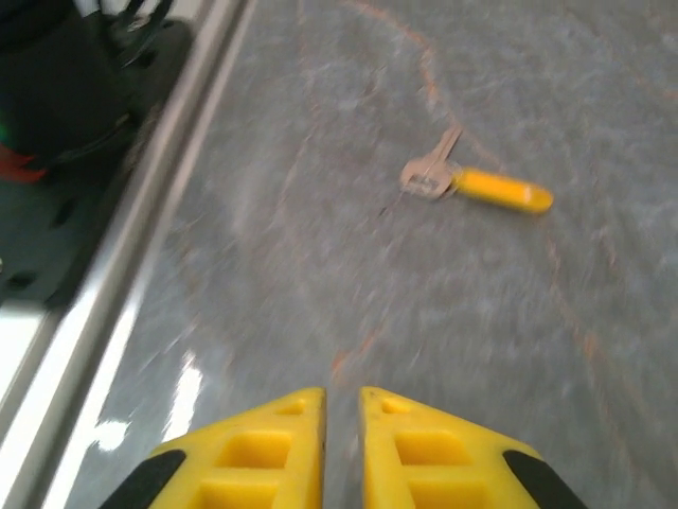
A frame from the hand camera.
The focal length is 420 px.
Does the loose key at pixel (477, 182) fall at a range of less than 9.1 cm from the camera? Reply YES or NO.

NO

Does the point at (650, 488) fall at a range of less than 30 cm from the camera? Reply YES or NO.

YES

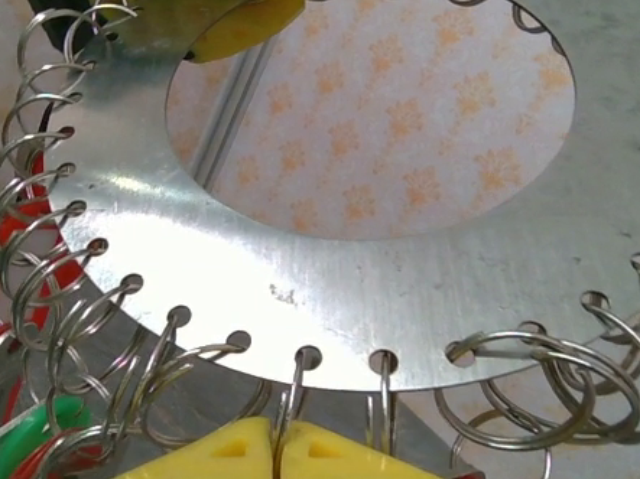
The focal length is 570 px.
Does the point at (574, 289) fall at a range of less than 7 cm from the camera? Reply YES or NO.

NO

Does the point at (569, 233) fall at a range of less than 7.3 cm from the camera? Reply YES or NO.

NO

